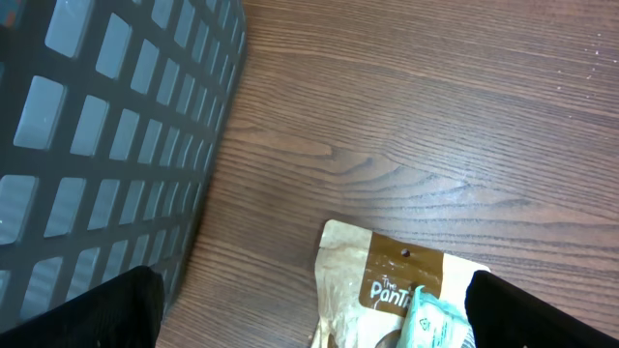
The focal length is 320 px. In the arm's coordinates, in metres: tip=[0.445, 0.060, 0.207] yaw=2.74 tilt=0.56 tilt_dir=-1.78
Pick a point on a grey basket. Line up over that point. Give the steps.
Grey basket: at (121, 68)
Going straight down, the gripper lands at: (333, 230)
Error right in the picture: about -0.091 m
Error up in the picture: about 0.086 m
Picture right, in the arm's axes = (cos(yaw), sin(yaw)) = (cos(2.74), sin(2.74)) = (-0.920, 0.391)
Picture up, in the arm's axes = (-sin(yaw), cos(yaw)) = (-0.391, -0.920)
Move = error right * picture right + error up * picture up = -0.091 * (-0.920, 0.391) + 0.086 * (-0.391, -0.920) = (0.050, -0.115) m
Target = tip + move = (0.445, 0.060) + (0.050, -0.115) = (0.495, -0.055) m
Distance to move = sqrt(0.050^2 + (-0.115)^2) = 0.125 m
Lined up to begin with (within 0.02 m)? 0.125 >= 0.02, so no
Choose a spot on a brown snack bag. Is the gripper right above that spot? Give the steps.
Brown snack bag: at (372, 267)
Going straight down, the gripper lands at: (333, 230)
Error right in the picture: about 0.034 m
Error up in the picture: about -0.030 m
Picture right, in the arm's axes = (cos(yaw), sin(yaw)) = (cos(2.74), sin(2.74)) = (-0.920, 0.391)
Picture up, in the arm's axes = (-sin(yaw), cos(yaw)) = (-0.391, -0.920)
Move = error right * picture right + error up * picture up = 0.034 * (-0.920, 0.391) + (-0.030) * (-0.391, -0.920) = (-0.020, 0.041) m
Target = tip + move = (0.445, 0.060) + (-0.020, 0.041) = (0.425, 0.101) m
Distance to move = sqrt((-0.020)^2 + 0.041^2) = 0.046 m
Lined up (within 0.02 m)? 0.046 >= 0.02, so no
